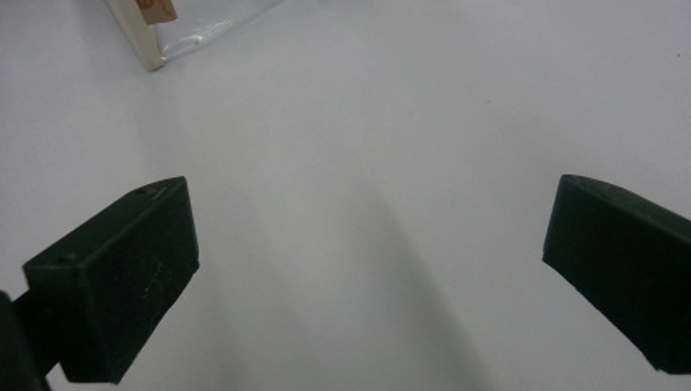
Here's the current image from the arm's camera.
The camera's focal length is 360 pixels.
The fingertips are 0.06 m off the table.
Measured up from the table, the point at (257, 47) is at 0.00 m.
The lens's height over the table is 0.17 m.
